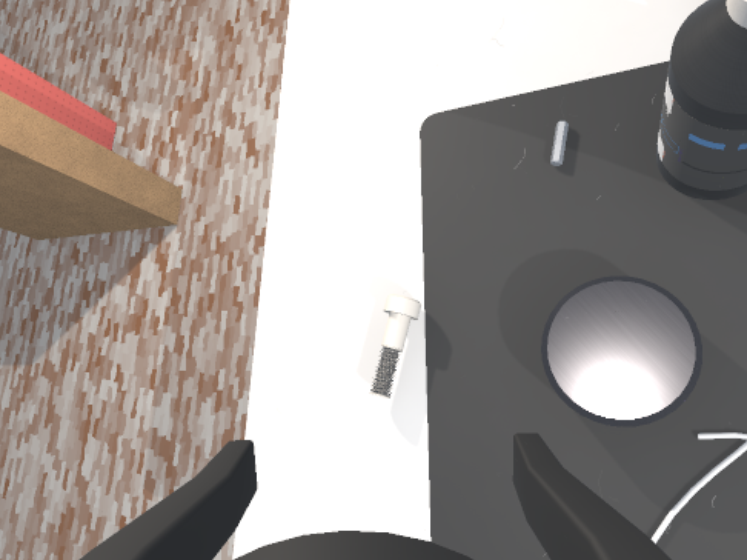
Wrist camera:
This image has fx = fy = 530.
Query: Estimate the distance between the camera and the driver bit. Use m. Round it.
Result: 0.36
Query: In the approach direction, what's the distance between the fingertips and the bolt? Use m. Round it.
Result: 0.20
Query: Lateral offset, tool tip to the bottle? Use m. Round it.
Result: right: 0.15
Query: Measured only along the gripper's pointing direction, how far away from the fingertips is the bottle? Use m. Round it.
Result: 0.10
